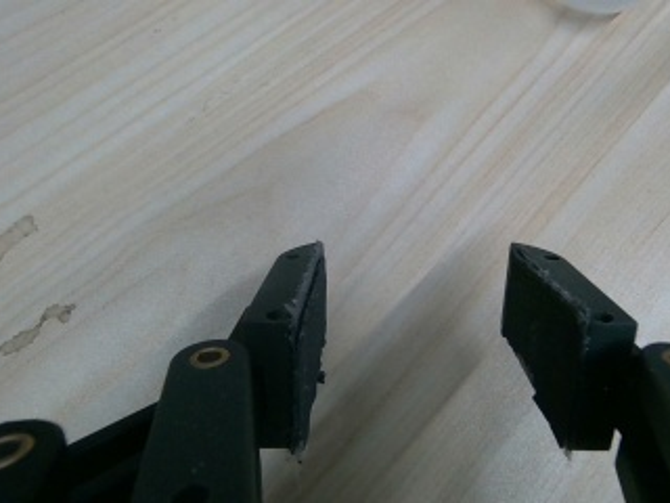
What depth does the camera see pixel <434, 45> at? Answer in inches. About 5.8 inches.
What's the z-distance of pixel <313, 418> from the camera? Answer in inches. About 4.3 inches.
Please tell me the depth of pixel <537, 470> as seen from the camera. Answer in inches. About 4.1 inches.
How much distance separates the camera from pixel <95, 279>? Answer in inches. About 4.8 inches.
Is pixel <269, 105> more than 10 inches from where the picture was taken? No.
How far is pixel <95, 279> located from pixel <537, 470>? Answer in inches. About 4.7 inches.
